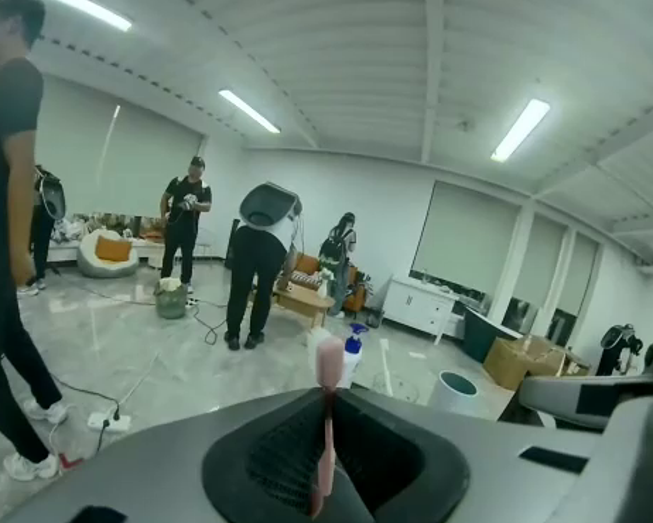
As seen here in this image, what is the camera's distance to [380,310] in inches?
127.53

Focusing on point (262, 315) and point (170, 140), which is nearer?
point (262, 315)

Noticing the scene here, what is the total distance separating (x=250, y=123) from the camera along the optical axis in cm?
367.7

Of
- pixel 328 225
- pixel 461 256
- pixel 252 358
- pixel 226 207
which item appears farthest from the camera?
pixel 226 207

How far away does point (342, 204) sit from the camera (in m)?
3.861

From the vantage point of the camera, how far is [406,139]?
300.3cm

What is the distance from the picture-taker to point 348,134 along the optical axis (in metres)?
3.395

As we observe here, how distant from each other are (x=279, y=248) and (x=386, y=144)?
9.617 feet

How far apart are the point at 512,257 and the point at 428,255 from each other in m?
1.413

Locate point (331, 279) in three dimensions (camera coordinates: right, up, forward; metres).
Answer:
(0.052, -0.182, 2.202)

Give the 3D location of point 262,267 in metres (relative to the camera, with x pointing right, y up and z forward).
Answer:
(-0.492, -0.044, 1.596)

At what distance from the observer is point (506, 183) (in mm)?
2735

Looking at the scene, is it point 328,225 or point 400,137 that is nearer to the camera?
point 400,137

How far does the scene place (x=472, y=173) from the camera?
292.0 cm

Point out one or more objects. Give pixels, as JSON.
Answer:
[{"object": "pink toothbrush", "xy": [325, 358]}]

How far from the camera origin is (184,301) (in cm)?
190.2

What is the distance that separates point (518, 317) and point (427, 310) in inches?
73.65

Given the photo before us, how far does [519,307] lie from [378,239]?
278.3 centimetres
